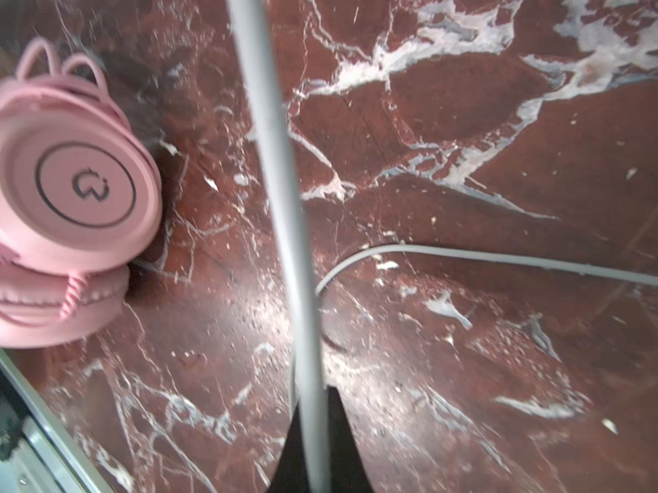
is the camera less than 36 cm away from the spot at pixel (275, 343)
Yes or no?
Yes.
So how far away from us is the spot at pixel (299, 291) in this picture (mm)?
61 mm.
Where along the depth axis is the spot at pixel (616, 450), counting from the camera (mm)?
139 mm.
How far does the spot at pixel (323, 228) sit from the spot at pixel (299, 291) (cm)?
12.3 cm.
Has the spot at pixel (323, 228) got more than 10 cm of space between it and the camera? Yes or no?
Yes.
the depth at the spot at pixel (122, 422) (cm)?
25.5 cm.
